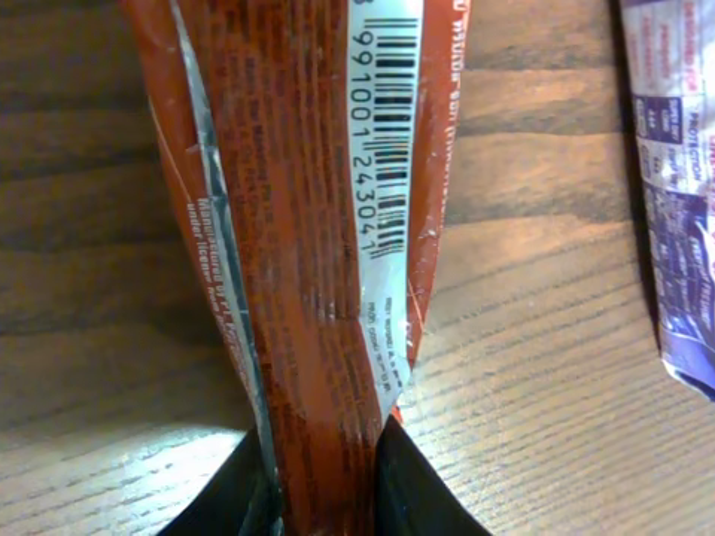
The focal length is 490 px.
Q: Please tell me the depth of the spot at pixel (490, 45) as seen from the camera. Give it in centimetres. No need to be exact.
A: Somewhere near 9 cm.
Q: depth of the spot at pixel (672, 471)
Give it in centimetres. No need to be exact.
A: Depth: 15 cm.
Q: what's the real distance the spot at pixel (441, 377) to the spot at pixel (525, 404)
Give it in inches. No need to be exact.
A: 1 in
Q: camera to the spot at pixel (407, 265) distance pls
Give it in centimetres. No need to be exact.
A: Looks like 8 cm.
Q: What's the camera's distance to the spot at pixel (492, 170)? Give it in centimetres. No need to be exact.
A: 10 cm from the camera.
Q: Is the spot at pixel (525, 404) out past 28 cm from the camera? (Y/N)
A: N
